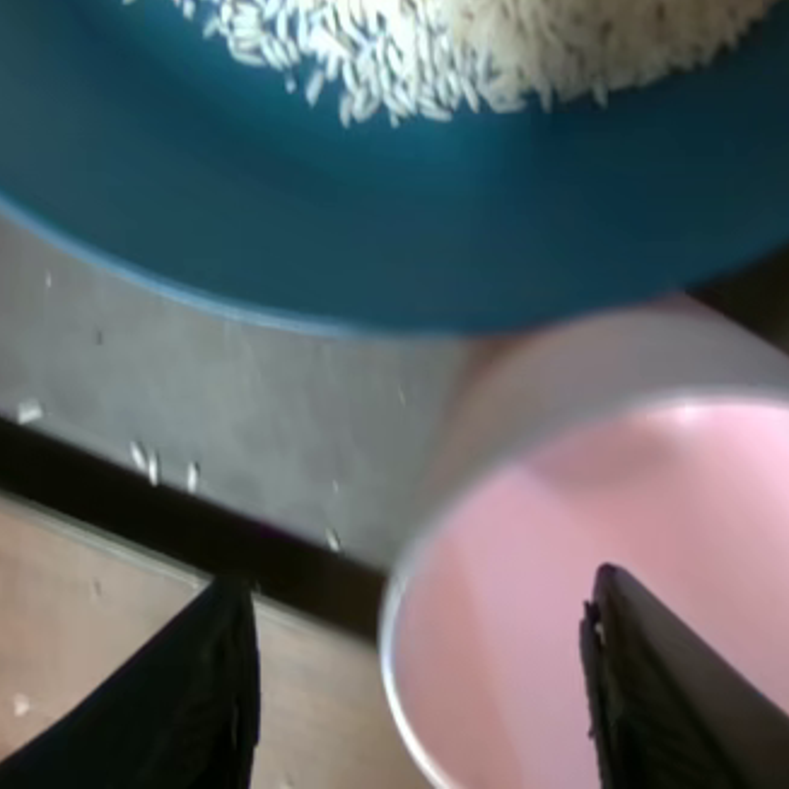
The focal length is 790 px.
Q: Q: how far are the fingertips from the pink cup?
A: 9.5 cm
